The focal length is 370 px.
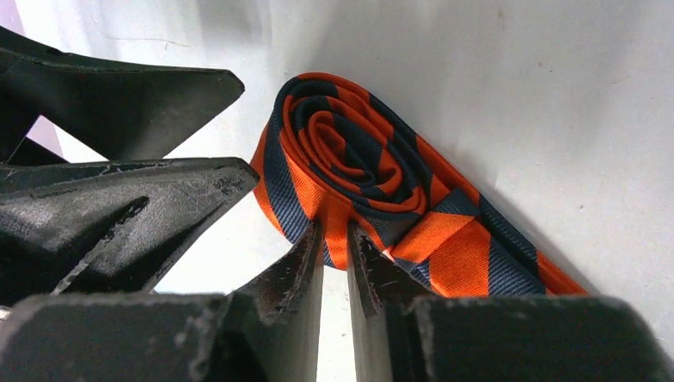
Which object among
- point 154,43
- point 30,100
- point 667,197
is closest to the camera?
point 667,197

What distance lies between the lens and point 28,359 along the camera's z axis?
0.104ft

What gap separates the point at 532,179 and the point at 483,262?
1.35 inches

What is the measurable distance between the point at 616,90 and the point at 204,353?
0.123 metres

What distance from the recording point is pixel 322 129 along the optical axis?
13.9 cm

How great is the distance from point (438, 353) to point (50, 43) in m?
0.544

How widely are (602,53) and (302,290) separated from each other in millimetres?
104

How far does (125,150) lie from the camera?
186mm

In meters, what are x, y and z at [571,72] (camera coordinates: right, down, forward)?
(0.070, -0.036, 0.109)

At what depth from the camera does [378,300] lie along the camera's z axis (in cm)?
7.5

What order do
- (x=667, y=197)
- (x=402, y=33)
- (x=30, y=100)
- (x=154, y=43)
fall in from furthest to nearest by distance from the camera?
(x=154, y=43) → (x=30, y=100) → (x=402, y=33) → (x=667, y=197)

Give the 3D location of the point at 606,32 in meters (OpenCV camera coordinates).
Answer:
(0.074, -0.044, 0.101)

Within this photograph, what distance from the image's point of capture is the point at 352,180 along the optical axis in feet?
0.450

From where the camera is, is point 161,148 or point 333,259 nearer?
point 333,259

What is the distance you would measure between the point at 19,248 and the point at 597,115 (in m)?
0.184

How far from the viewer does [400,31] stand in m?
0.140

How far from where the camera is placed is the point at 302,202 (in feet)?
0.447

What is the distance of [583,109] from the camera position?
11.0cm

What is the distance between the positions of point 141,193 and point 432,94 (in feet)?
0.355

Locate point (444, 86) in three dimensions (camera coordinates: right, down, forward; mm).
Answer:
(40, -39, 136)

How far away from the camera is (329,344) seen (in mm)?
245

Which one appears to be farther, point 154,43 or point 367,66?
point 154,43
